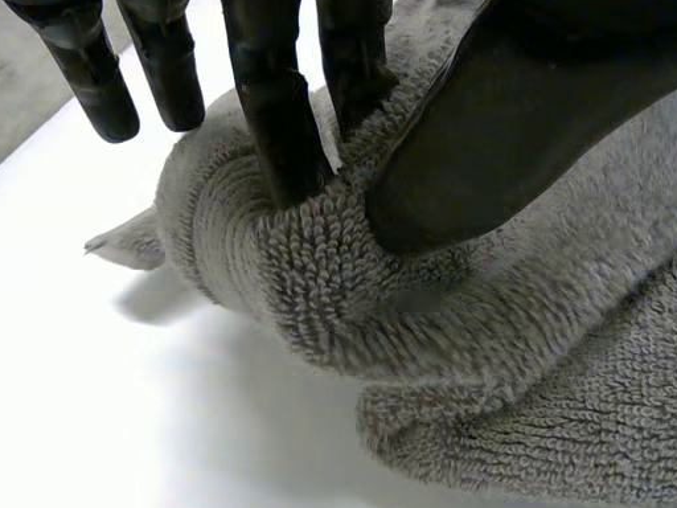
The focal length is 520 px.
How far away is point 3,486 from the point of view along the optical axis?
0.294 m

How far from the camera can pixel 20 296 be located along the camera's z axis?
42.1 centimetres

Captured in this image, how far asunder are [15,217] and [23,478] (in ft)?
1.047

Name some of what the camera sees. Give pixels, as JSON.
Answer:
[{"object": "towel", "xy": [349, 283]}]

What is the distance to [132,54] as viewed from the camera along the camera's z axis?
30.10 inches

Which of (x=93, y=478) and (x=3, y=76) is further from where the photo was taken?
(x=3, y=76)

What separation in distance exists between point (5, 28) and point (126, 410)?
584 millimetres

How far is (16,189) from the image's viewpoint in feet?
1.871

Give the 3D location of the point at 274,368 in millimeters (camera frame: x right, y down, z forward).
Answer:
(-40, 71, 321)

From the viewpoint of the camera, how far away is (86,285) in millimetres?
408

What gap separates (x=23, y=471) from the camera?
29.8 centimetres

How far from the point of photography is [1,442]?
12.42 inches

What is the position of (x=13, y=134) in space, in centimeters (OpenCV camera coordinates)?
(-41.6, -15.3, 66.3)

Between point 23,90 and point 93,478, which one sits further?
point 23,90

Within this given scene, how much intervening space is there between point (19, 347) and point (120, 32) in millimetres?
585

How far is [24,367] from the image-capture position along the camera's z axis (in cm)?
35.9
